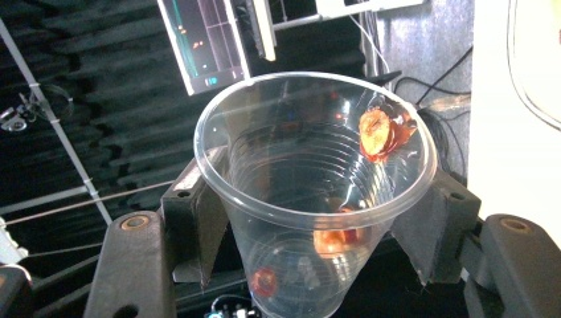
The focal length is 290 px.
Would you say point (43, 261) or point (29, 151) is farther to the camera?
point (43, 261)

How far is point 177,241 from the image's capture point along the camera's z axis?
0.077m

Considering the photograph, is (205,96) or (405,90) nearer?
(405,90)

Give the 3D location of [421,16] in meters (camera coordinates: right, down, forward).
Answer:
(0.664, -0.675, 1.345)

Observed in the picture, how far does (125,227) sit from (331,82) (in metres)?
0.083

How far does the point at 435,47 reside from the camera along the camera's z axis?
4.276 feet

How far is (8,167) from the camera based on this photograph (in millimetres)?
2040

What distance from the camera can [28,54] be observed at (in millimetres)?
1779

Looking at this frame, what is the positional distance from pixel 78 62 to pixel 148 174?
850mm

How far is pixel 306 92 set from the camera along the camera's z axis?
0.113 metres

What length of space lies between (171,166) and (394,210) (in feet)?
7.310

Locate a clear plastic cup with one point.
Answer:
[311, 199]

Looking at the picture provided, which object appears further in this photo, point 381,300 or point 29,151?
point 29,151

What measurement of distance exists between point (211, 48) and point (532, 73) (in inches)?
59.35

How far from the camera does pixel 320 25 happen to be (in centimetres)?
187.5

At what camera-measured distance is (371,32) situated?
1.824 meters

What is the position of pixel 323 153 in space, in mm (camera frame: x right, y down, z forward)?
(20, -3, 133)

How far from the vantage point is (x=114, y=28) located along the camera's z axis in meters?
1.760
